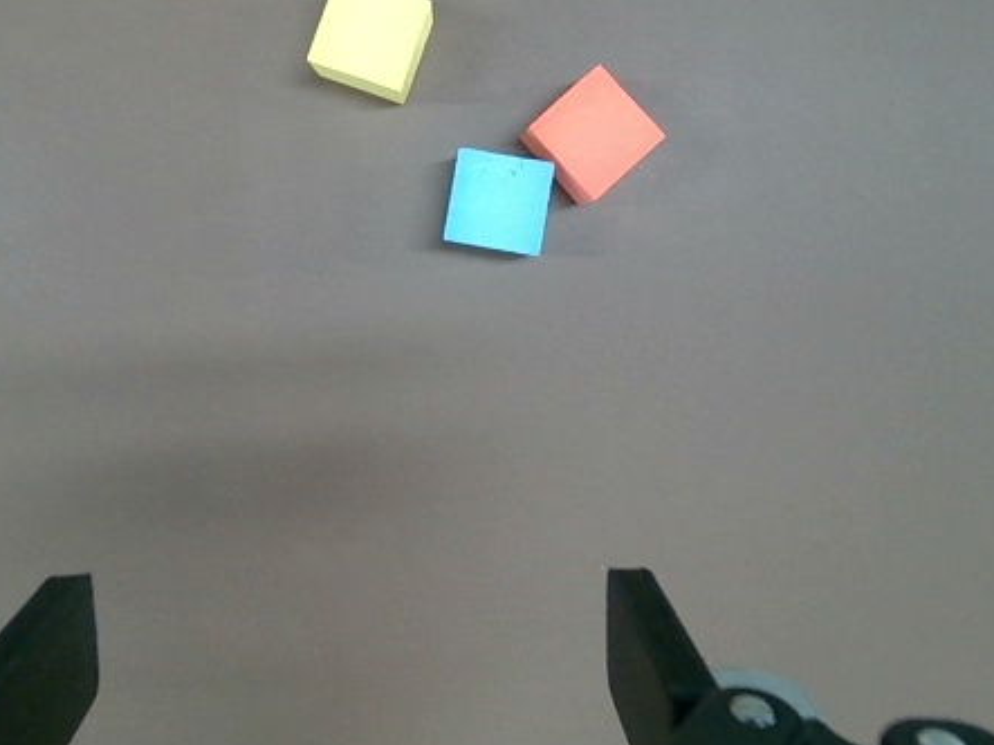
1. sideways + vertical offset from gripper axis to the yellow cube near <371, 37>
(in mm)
The gripper should go 9 millimetres left and 160 millimetres up.
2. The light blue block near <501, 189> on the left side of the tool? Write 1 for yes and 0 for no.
0
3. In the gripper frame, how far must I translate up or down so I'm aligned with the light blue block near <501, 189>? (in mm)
Move the gripper 66 millimetres up.
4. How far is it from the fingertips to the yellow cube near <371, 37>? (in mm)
About 427 millimetres from the yellow cube near <371, 37>.
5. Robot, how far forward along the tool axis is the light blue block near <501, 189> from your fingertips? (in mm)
Still 386 millimetres.
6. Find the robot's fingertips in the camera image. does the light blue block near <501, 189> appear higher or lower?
The light blue block near <501, 189> is higher in the camera image.
